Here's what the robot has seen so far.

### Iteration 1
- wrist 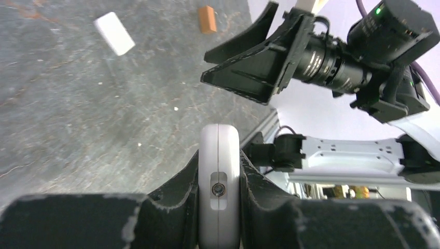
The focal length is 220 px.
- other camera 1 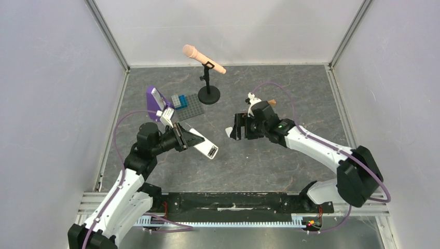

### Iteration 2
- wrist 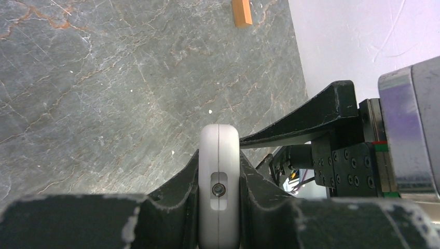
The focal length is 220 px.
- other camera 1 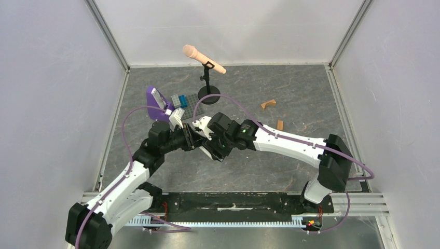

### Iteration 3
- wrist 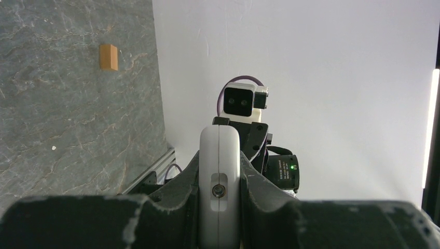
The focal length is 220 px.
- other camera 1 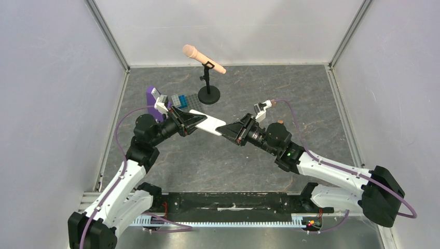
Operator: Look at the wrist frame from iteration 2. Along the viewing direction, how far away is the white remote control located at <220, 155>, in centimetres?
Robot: 8.7 cm
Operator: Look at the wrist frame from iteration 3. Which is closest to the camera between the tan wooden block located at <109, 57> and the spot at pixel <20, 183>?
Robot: The spot at pixel <20, 183>
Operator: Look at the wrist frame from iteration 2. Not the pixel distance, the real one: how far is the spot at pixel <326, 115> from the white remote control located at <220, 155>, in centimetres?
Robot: 7.4 cm
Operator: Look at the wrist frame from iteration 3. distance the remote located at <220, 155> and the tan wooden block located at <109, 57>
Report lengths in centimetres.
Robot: 45.7 cm
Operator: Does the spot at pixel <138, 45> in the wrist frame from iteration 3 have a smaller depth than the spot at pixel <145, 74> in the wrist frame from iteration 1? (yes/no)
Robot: No
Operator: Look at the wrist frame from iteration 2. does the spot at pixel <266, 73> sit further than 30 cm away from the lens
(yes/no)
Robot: Yes
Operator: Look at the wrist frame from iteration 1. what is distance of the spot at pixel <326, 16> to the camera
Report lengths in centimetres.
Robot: 68.2 cm
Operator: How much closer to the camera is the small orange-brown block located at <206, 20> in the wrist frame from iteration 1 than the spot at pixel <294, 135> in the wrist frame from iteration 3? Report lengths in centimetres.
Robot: 36.8 cm
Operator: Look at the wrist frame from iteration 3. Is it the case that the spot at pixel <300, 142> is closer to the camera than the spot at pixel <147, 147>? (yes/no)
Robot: No
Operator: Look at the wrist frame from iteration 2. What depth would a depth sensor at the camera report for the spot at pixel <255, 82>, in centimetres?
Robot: 48.5 cm
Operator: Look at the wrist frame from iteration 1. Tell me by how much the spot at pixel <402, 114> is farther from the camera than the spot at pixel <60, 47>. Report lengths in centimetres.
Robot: 4.0 cm
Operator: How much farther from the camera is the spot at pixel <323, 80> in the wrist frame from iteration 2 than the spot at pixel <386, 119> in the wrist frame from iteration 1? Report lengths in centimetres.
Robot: 44.6 cm
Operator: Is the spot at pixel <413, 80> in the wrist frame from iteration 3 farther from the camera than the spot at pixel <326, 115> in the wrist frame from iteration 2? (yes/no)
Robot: Yes
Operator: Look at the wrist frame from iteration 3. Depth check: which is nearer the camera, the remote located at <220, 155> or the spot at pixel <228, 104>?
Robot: The remote located at <220, 155>
